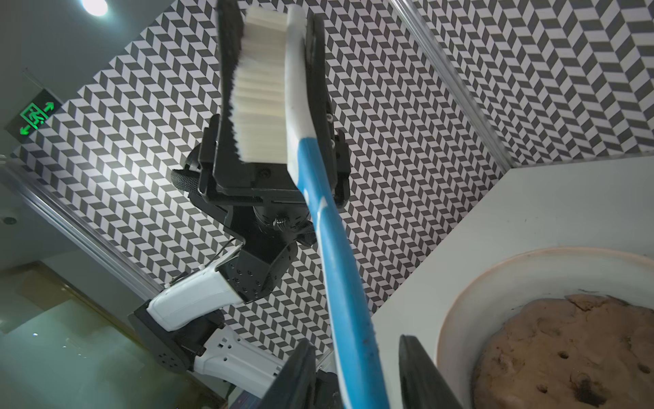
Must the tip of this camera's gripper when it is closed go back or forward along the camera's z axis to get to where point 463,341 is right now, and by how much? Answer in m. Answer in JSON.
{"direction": "forward", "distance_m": 0.159}

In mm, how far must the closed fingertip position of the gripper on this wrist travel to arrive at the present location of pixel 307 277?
608

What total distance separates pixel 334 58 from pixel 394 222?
18.65 inches

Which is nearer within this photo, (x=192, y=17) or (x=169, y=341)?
(x=169, y=341)

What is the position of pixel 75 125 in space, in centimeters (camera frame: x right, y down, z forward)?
(-61.4, -18.5, 53.6)

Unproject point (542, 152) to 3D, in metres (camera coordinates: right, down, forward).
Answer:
(0.532, -0.140, 0.595)

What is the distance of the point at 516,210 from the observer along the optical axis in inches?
20.74

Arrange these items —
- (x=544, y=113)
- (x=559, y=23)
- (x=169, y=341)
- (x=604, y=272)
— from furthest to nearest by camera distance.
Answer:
(x=544, y=113)
(x=559, y=23)
(x=169, y=341)
(x=604, y=272)

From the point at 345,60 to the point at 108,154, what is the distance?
64.5 cm

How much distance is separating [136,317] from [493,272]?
45.8 centimetres

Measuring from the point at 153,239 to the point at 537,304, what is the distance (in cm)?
78.7

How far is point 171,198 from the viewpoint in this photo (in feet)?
1.96

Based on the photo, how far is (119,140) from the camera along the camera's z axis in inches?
22.04

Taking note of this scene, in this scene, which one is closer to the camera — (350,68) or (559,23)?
(559,23)

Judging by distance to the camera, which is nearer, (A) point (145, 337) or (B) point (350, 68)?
(A) point (145, 337)

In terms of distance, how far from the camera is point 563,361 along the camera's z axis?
200 mm

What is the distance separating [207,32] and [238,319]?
0.70 m

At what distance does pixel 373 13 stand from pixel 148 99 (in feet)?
2.04

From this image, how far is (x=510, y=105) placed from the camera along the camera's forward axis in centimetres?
58.9

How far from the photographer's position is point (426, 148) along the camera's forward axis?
2.291 feet

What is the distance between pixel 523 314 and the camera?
0.25 metres

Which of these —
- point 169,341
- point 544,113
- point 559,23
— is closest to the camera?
point 169,341

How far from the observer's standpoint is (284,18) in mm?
111

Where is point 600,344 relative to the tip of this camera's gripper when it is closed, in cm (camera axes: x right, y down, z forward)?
(21.5, 5.3, 9.6)

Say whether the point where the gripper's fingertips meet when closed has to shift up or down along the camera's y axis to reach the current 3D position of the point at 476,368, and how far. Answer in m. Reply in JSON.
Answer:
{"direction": "down", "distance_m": 0.109}

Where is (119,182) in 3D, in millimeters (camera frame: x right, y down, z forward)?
(-546, -66, 572)

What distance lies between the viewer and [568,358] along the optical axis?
0.655 ft
